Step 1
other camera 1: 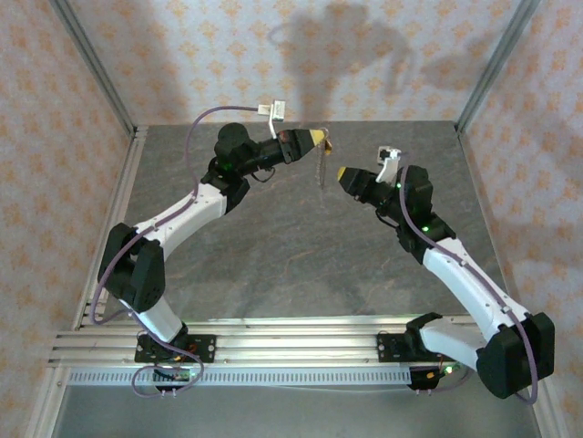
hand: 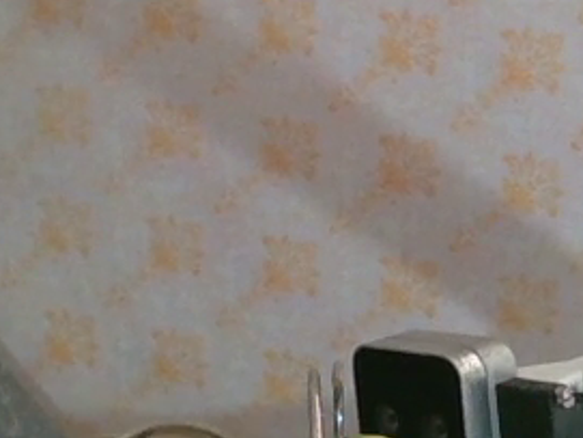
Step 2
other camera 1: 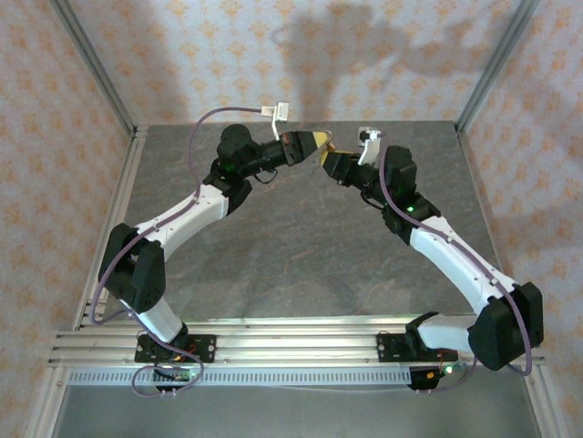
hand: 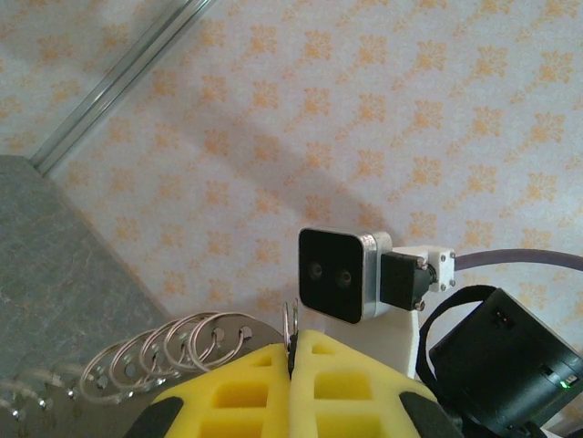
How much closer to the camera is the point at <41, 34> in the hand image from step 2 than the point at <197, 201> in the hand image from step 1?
8.2 in

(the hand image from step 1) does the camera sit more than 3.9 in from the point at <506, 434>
Yes

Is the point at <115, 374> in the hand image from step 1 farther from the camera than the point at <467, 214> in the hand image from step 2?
Yes

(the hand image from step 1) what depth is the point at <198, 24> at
26.0 in

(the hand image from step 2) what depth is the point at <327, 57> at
24.0 in

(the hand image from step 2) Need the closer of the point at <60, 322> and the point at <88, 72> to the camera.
The point at <60, 322>

